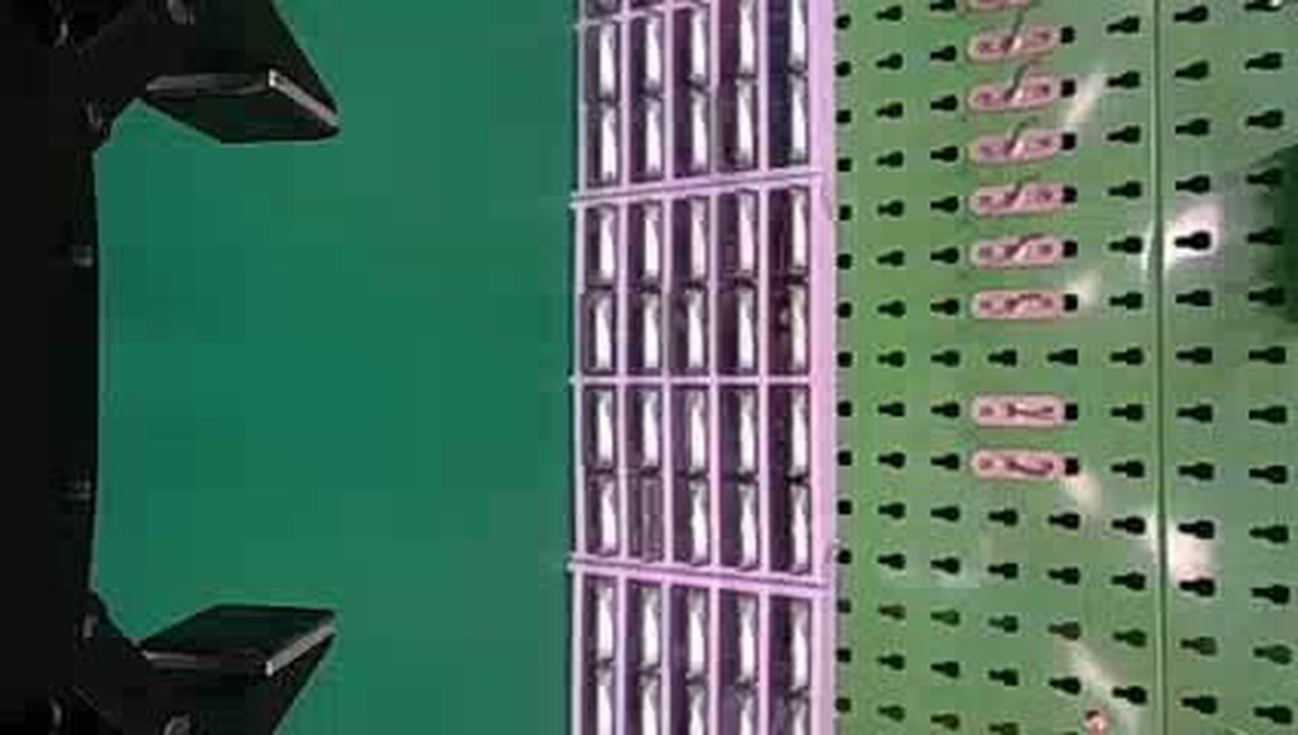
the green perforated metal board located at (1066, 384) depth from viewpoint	59.8 cm.
